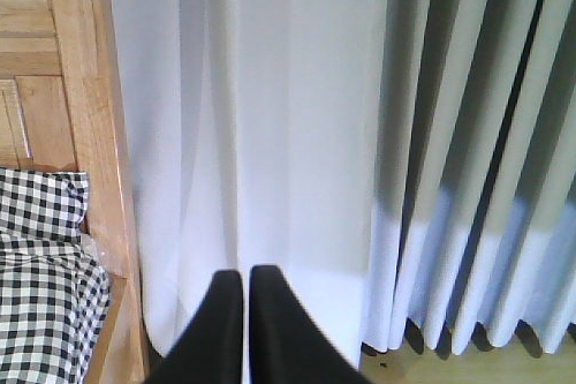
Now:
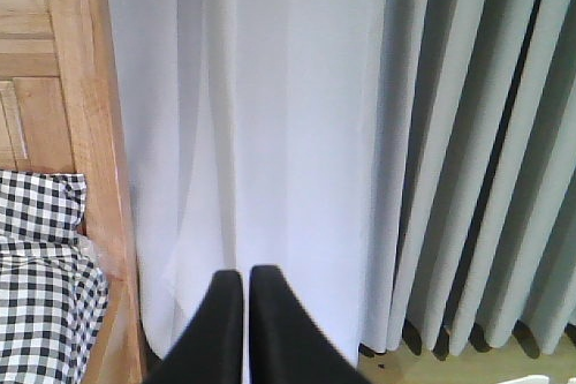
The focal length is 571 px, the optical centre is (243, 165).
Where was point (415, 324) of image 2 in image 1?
[417, 323]
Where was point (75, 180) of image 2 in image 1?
[78, 178]
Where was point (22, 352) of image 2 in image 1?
[25, 349]
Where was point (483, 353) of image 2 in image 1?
[485, 352]
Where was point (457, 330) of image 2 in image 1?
[460, 329]
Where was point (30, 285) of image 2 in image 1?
[33, 283]
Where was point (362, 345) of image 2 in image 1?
[364, 344]
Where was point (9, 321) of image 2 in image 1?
[12, 318]
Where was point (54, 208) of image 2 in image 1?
[57, 206]
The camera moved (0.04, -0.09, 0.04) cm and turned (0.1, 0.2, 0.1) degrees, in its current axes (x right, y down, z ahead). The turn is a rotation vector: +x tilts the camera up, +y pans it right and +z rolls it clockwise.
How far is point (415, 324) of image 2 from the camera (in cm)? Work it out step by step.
In image 1: (417, 323)
Lens distortion: small
Without the rotation = (417, 323) rotated by (-0.1, -0.2, -0.1) degrees = (415, 324)
Parallax in x = 415 − 415 = 0 px, too small to triangulate
Depth ≈ 131.8 cm
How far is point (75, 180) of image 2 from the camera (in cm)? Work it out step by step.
In image 1: (78, 178)
Lens distortion: small
Without the rotation = (78, 178) rotated by (-0.1, -0.2, -0.1) degrees = (76, 179)
Parallax in x = 76 − 75 = 1 px, too small to triangulate
Depth ≈ 84.2 cm
